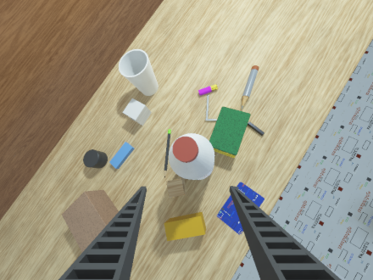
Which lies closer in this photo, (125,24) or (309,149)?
(125,24)

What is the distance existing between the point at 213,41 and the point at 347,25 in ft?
0.953

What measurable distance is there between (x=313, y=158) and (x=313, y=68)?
0.811 m

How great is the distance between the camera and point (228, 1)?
0.458 meters

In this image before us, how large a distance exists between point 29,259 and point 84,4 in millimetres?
694

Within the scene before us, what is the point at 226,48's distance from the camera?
16.59 inches

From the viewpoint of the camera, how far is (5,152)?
1.467 feet

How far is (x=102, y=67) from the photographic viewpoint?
0.586 metres

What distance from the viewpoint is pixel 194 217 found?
11.62 inches

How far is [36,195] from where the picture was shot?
40.1cm

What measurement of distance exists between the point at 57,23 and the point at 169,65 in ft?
1.064

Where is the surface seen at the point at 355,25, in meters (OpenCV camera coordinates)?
(0.370, -0.253, 0.385)

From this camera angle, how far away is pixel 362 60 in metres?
1.090

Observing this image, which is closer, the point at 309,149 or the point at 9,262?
the point at 9,262

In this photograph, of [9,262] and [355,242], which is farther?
[355,242]

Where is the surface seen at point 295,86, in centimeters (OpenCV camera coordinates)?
(23.6, -11.7, 37.1)

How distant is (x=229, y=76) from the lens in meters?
0.401
